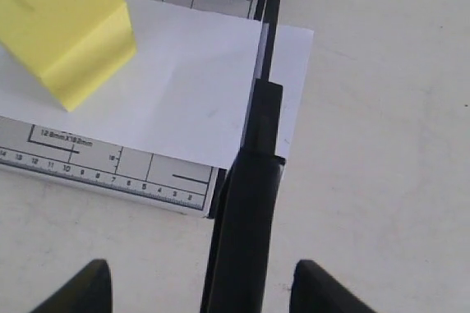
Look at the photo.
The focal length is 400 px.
What's the horizontal offset of the paper at pixel (175,103) from the tool tip in this view? Use inches. Answer in JSON. Count right as positive.
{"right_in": -0.7}

depth of the paper at pixel (175,103)
Use inches. Answer in JSON.
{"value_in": 10.6}

